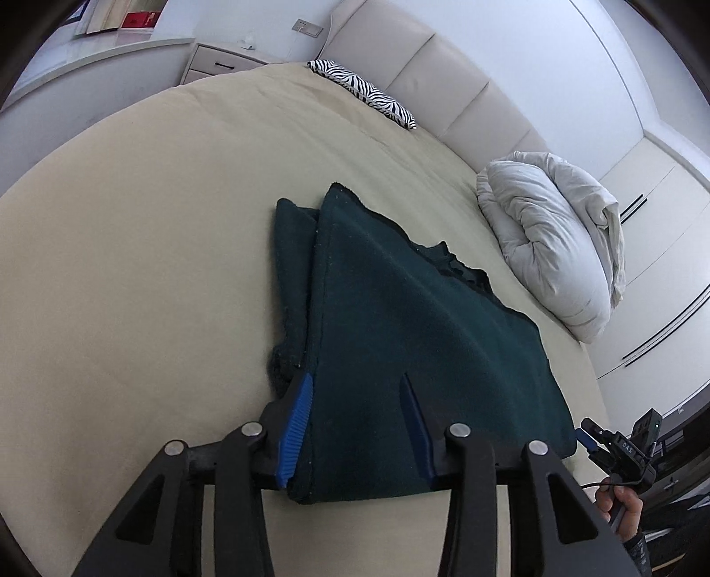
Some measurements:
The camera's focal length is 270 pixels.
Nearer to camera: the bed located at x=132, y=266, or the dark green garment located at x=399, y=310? the bed
